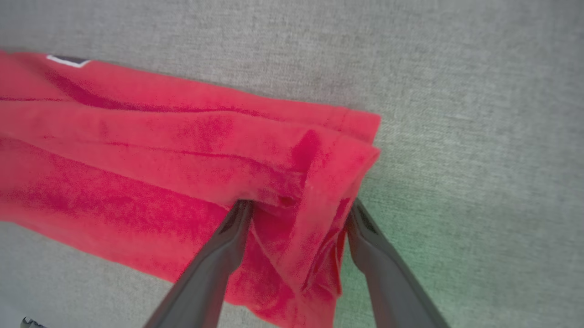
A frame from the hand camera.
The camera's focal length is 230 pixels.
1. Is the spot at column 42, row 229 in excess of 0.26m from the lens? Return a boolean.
false
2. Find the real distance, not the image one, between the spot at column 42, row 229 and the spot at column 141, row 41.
0.128m
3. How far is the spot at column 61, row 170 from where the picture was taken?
0.125m
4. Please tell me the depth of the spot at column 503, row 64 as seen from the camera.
0.089m
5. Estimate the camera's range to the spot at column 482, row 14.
0.090m
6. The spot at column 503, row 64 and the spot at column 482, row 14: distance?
0.023m
